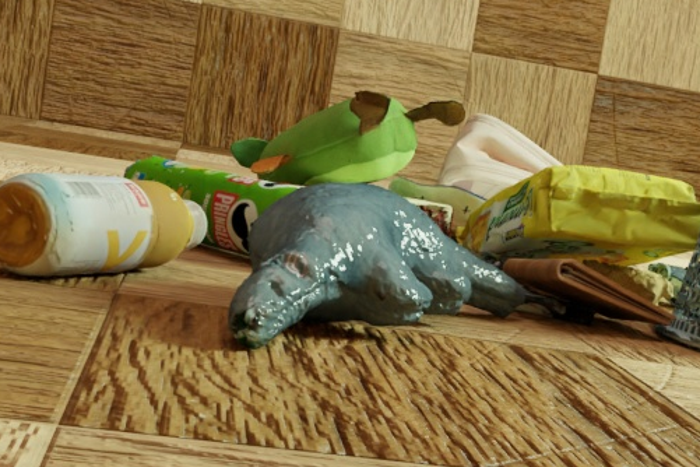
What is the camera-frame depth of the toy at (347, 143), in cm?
129.7
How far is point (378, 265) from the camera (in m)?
0.828
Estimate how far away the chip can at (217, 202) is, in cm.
112.4
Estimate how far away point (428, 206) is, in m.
1.202
